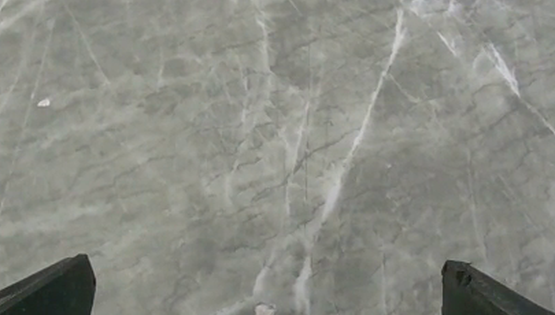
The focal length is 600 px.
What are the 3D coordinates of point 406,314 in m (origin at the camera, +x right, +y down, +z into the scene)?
(0.047, 0.057, 0.213)

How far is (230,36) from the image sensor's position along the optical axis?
286 mm

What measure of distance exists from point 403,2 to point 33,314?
242mm

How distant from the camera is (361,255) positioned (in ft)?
0.742

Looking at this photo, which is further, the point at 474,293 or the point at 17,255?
the point at 17,255

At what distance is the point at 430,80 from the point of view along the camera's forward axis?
0.275m

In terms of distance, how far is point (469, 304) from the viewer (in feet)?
0.401

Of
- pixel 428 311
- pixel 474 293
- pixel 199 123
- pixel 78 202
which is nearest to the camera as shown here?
pixel 474 293

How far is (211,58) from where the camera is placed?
27.8 centimetres

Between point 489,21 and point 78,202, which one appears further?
point 489,21

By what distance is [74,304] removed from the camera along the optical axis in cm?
13.7

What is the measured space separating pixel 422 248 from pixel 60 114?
0.162 meters

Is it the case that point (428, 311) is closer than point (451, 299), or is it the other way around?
point (451, 299)

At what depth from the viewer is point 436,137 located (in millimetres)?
257

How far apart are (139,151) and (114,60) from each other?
2.05 inches

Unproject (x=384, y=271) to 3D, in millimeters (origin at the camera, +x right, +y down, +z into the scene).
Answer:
(41, 43, 222)

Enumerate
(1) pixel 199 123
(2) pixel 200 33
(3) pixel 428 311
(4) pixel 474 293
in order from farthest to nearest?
(2) pixel 200 33 → (1) pixel 199 123 → (3) pixel 428 311 → (4) pixel 474 293

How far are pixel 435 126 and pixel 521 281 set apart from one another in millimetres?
76

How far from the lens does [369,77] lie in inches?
10.81

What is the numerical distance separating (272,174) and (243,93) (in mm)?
44

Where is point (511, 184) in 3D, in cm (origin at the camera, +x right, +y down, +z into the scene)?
(9.8, 1.1, 24.5)

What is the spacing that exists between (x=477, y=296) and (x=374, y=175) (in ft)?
0.424

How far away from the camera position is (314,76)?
274 millimetres
